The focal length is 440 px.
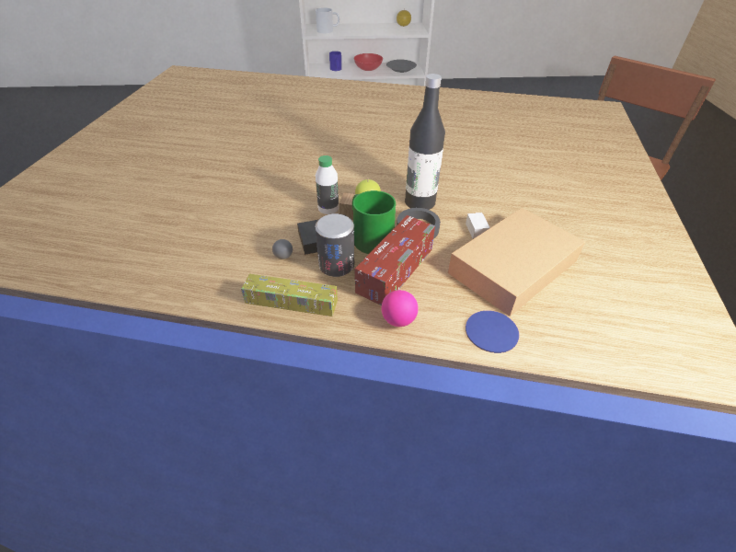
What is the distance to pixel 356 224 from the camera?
36.27 inches

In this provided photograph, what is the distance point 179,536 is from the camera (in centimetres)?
75.8

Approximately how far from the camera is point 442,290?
34.65 inches

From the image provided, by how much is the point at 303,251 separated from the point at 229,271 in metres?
0.159

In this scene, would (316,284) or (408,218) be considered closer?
(316,284)

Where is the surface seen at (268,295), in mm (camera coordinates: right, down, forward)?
(-185, 37, 820)

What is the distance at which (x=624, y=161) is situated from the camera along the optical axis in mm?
1241

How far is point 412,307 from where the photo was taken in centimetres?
77.5

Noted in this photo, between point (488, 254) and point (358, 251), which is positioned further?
point (358, 251)

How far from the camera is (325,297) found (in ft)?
2.646

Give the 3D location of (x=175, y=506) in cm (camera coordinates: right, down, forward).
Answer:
(-27.3, 32.6, 62.6)

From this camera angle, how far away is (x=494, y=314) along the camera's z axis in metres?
0.831

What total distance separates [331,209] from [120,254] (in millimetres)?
470

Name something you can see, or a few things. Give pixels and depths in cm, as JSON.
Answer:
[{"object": "ball", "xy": [399, 308], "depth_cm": 76.7}, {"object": "bottle", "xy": [425, 150], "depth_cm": 95.6}, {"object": "box", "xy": [394, 259], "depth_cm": 84.2}, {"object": "coaster", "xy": [492, 331], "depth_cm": 80.2}]

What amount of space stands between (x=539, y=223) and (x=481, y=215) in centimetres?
12.7

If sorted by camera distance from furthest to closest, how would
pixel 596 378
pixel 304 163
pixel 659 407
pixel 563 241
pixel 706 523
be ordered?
pixel 304 163 > pixel 563 241 > pixel 596 378 > pixel 706 523 > pixel 659 407

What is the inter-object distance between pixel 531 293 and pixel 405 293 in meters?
0.253

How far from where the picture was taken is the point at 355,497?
463 mm
